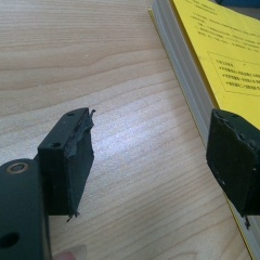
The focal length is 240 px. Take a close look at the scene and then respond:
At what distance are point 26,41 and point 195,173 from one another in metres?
0.13

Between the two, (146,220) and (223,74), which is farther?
(223,74)

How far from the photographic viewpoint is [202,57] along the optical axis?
160 mm

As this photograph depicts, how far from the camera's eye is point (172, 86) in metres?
0.17

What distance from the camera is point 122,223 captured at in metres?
0.11

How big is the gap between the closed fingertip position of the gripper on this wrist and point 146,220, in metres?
0.04

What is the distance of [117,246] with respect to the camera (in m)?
0.10

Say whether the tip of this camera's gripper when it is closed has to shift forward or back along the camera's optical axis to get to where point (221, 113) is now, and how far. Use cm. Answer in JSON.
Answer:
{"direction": "back", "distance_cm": 1.8}

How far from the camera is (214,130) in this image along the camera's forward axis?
94 mm

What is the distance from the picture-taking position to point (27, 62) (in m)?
0.13

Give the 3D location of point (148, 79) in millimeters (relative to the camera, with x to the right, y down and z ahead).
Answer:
(13, -35, 164)

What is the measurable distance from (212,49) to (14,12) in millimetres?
137

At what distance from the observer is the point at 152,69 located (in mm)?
170

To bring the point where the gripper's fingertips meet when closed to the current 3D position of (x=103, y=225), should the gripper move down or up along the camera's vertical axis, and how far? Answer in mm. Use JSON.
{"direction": "down", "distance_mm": 42}

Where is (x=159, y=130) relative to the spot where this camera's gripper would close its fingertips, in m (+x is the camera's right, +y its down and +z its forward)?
(0.006, -0.002, 0.035)

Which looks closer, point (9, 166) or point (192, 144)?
point (9, 166)

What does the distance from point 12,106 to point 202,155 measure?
0.11 meters

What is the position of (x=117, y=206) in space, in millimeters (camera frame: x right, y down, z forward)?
(-6, 37, 114)

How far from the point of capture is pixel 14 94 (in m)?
0.12

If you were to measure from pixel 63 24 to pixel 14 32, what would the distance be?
0.106 ft

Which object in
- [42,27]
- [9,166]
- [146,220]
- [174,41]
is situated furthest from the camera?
[174,41]

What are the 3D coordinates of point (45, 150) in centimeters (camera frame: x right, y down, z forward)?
(-2.6, 0.6, 7.2)

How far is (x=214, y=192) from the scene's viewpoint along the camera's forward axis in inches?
5.52

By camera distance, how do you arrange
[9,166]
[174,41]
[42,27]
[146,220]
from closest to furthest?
[9,166] < [146,220] < [42,27] < [174,41]

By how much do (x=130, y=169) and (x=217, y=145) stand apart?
5.0 centimetres

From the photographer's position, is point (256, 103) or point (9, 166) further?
point (256, 103)

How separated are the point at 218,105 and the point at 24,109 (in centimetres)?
11.1
